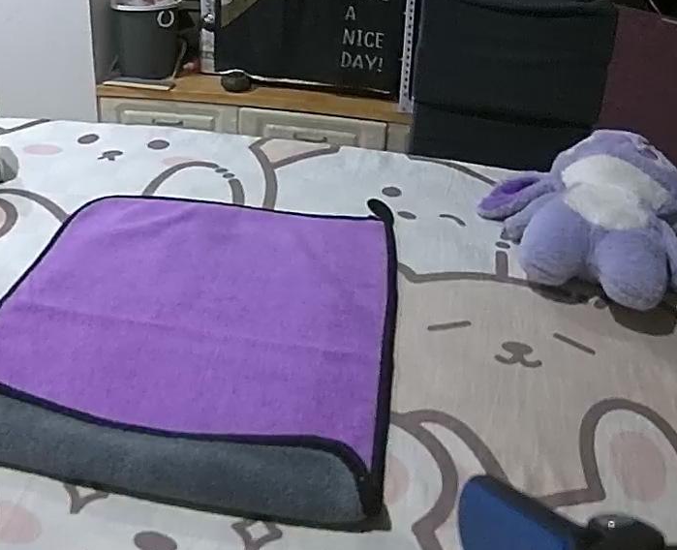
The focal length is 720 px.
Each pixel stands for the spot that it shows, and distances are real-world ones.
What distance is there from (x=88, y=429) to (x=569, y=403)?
1.067 ft

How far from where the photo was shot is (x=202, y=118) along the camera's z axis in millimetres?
2370

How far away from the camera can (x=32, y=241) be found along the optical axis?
0.60 meters

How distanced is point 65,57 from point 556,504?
234.6 cm

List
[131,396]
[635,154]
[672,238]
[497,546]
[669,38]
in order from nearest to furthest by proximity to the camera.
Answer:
[497,546] < [131,396] < [672,238] < [635,154] < [669,38]

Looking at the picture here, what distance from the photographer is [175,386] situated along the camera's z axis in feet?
1.52

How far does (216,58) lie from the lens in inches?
93.06

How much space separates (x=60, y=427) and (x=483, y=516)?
0.34 meters

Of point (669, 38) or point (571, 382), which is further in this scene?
point (669, 38)

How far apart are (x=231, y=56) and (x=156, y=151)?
170.2cm

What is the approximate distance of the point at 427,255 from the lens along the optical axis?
0.63 metres

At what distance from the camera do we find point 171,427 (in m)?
0.43

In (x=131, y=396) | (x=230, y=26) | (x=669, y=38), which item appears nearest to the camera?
(x=131, y=396)

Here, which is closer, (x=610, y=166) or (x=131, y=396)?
(x=131, y=396)

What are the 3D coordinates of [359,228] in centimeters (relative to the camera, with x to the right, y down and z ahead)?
(2.0, -4.3, 65.5)

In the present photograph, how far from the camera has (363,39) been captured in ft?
7.38

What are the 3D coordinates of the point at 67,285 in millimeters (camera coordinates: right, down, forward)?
(-214, 7, 543)

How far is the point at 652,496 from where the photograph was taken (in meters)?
0.42

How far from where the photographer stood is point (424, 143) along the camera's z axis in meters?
1.43

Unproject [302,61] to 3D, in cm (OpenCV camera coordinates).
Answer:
(-10.6, -70.7, 232.0)

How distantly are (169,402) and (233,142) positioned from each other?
1.363 ft

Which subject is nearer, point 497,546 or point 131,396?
point 497,546

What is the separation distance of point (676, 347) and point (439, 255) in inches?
8.80
